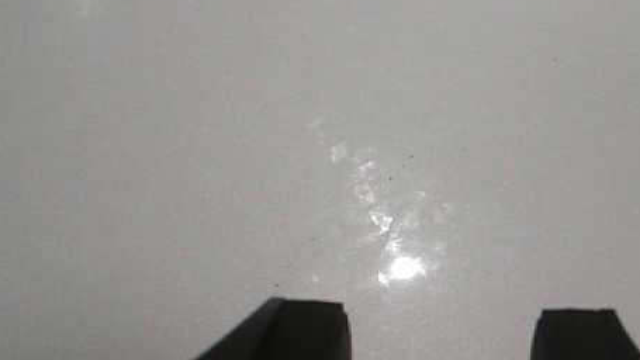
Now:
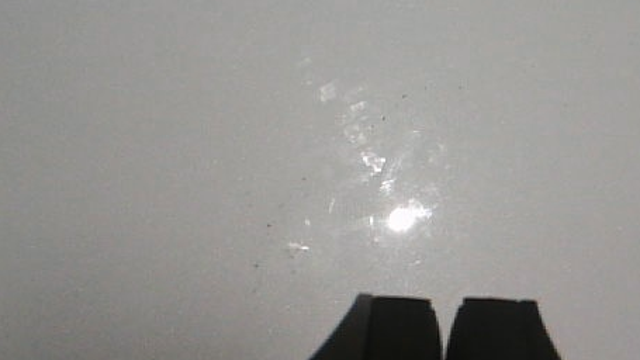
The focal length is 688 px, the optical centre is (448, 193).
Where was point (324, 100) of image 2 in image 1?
[334, 160]
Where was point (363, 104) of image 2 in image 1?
[371, 165]
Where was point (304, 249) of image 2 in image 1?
hidden
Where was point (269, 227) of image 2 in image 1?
[278, 285]
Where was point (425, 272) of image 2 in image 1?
[431, 331]
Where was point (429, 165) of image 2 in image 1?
[436, 224]
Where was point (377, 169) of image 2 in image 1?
[385, 228]
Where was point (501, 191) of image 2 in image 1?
[506, 251]
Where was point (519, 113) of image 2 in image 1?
[524, 173]
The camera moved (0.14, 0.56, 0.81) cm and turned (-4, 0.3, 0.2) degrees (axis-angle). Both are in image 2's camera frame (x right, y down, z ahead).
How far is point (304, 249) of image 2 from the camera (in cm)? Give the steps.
Match in image 1: hidden, so can't triangulate
Depth ≈ 31.5 cm
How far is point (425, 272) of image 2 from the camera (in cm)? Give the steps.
Match in image 1: (431, 331)
Lens distortion: small
Corrected for the turn = (431, 331) rotated by (4, -0.3, -0.2) degrees = (428, 282)
Parallax in y = 282 - 272 = 10 px
Pixels from centre = 282 - 193 = 89 px
Depth = (focal length · move down - pixels from centre · move ahead) / parallax = (688 · 0.56 - 89 · 0.81) / 10 = (385.28 - 72.09) / 10 = 313.19 / 10 = 31.3 cm
